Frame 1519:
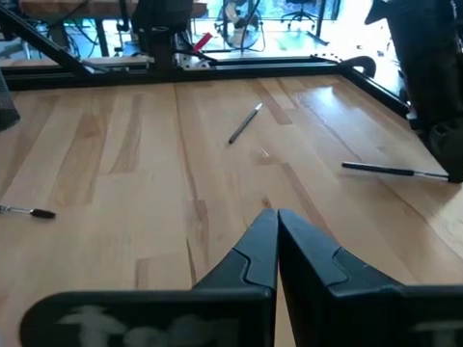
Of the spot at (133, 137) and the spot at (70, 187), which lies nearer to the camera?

The spot at (70, 187)

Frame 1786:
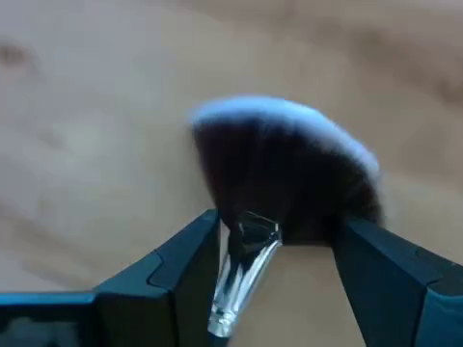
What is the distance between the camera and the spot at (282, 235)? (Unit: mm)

110 mm

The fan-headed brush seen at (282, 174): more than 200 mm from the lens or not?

No

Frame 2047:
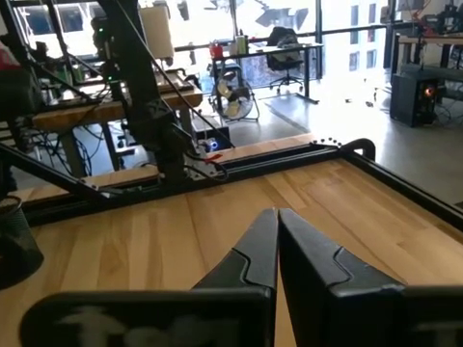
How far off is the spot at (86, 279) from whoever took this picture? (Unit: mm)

435 mm

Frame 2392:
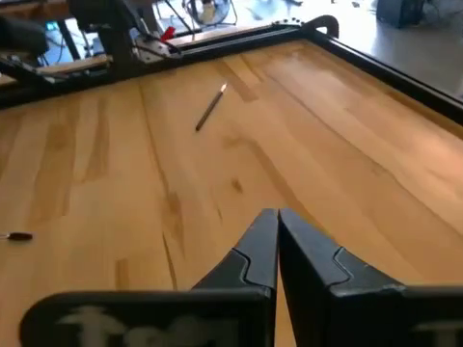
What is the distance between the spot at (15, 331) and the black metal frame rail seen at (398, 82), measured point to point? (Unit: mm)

511 mm

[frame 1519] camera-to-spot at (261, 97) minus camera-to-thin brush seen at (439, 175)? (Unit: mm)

195 mm

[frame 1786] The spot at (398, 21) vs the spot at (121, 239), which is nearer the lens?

The spot at (398, 21)

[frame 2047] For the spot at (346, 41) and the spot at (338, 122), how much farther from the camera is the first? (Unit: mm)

970 mm

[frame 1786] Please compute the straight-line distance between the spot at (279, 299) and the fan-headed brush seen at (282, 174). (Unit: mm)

49 mm

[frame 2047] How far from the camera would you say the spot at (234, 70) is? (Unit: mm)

4216 mm

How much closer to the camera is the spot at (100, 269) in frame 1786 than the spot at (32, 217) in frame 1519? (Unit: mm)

174 mm

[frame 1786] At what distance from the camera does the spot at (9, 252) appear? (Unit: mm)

144 mm

